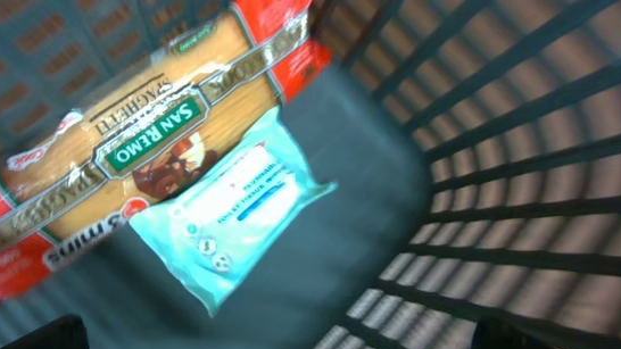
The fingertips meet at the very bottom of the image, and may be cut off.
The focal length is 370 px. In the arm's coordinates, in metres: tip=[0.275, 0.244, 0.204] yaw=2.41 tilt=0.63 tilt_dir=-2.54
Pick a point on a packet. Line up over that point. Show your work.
Packet: pixel (209, 231)
Going straight down, the gripper lands at: (231, 289)
Error right in the image ≈ -0.016 m
Error up in the image ≈ 0.039 m
Image right, in the arm's axes = (cos(yaw), sin(yaw)) = (cos(2.41), sin(2.41)) = (-0.744, 0.668)
Image up, in the arm's axes = (-sin(yaw), cos(yaw)) = (-0.668, -0.744)
Move = error right · image right + error up · image up = -0.016 · (-0.744, 0.668) + 0.039 · (-0.668, -0.744) = (-0.014, -0.040) m
New position = tip + move = (0.275, 0.244) + (-0.014, -0.040) = (0.261, 0.204) m
Length of the move = √((-0.014)² + (-0.040)²) = 0.042 m
Lined up before moving (within 0.02 m)? 0.042 ≥ 0.02, so no
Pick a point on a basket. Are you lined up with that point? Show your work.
Basket: pixel (497, 77)
Going straight down, the gripper lands at: (231, 289)
Error right in the image ≈ 0.143 m
Error up in the image ≈ 0.123 m
Image right, in the arm's axes = (cos(yaw), sin(yaw)) = (cos(2.41), sin(2.41)) = (-0.744, 0.668)
Image up, in the arm's axes = (-sin(yaw), cos(yaw)) = (-0.668, -0.744)
Move = error right · image right + error up · image up = 0.143 · (-0.744, 0.668) + 0.123 · (-0.668, -0.744) = (-0.189, 0.004) m
New position = tip + move = (0.275, 0.244) + (-0.189, 0.004) = (0.086, 0.248) m
Length of the move = √((-0.189)² + 0.004²) = 0.189 m
Lined up (within 0.02 m)? 0.189 ≥ 0.02, so no
